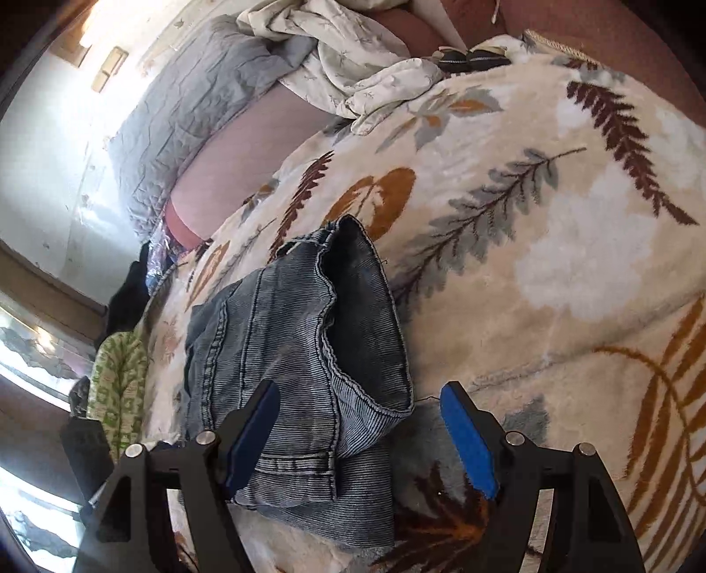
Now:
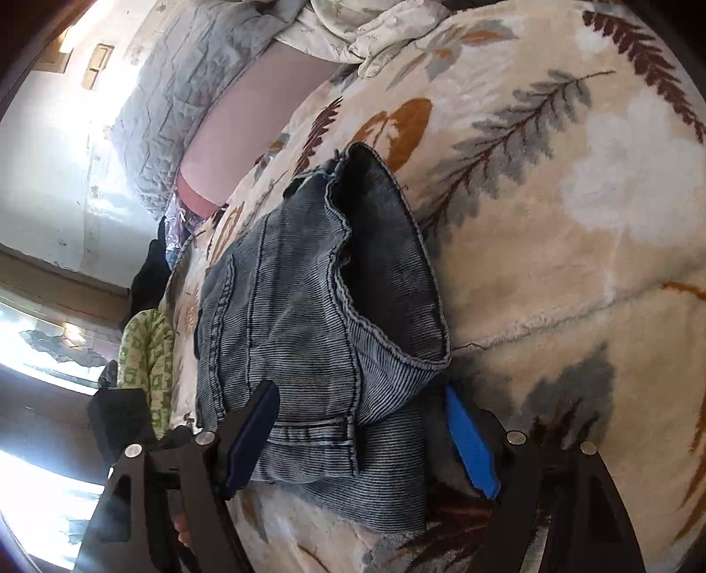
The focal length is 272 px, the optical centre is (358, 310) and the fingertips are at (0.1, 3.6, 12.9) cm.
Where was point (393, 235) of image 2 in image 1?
[372, 303]
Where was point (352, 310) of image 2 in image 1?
[336, 367]
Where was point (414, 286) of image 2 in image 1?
[386, 349]
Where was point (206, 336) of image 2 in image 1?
[199, 375]
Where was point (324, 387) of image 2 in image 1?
[308, 427]
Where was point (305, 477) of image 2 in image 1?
[289, 501]
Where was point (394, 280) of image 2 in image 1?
[370, 342]
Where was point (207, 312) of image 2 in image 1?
[199, 352]
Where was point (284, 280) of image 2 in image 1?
[275, 333]
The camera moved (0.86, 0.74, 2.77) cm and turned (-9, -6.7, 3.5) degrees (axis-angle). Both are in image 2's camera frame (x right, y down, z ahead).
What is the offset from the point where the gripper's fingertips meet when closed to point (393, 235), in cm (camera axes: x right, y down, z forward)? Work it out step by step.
Same point in image 1: (372, 303)
Lens distortion: too large to triangulate
Depth ≈ 13.5 cm
Right of the camera ≈ 1.8 cm
Down from the camera ≈ -3.9 cm
Offset = (right, down, depth) − fingertips = (1.8, -3.9, 13.5) − (0.1, 3.6, 12.9) = (1.7, -7.5, 0.6) cm
Between the fingers? no
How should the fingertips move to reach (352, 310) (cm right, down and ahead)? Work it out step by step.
Same point in image 1: (336, 367)
Lens distortion: small
Without the rotation = (336, 367) rotated by (9, 6.7, -3.5) degrees = (370, 324)
Shift in x = 370 − 352 = 18 px
Pixels from centre = 370 − 358 = 12 px
Depth = (focal length × move right − pixels from centre × move ahead) / shift = (272 × 0.86 − 12 × 2.77) / 18 = (233.92 − 33.24) / 18 = 200.68 / 18 = 11.1 cm
Right of the camera = (x − centre x) × depth / focal length = (352 − 358) × 11.1 / 272 = -0.2 cm
Down from the camera = (y − centre y) × depth / focal length = (310 − 310) × 11.1 / 272 = 0.0 cm
Offset = (right, down, depth) − fingertips = (-0.2, 0.0, 11.1) − (0.1, 3.6, 12.9) = (-0.3, -3.6, -1.8) cm
Between the fingers? no
